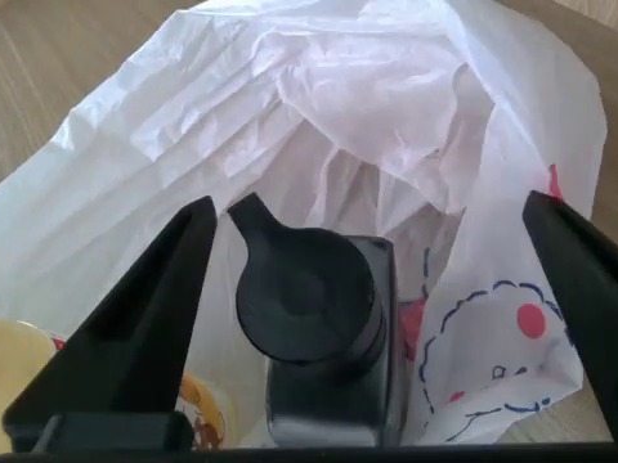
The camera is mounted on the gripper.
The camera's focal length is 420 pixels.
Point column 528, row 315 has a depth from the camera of 11.9 cm.
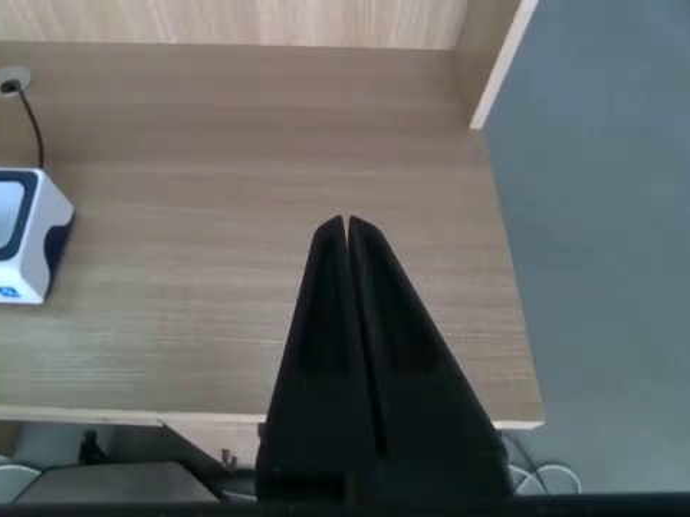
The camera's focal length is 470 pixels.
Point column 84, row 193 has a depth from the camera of 47.9 cm.
